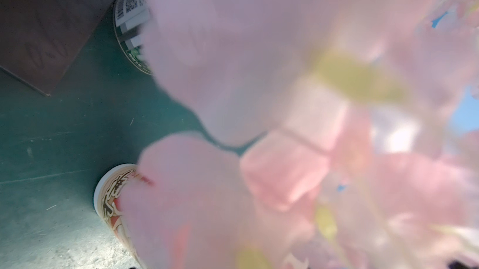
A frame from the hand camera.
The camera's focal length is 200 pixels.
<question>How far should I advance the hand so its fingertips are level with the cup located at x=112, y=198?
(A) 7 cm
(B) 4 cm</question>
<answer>A</answer>
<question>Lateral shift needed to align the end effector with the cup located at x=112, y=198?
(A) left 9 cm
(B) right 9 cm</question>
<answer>A</answer>
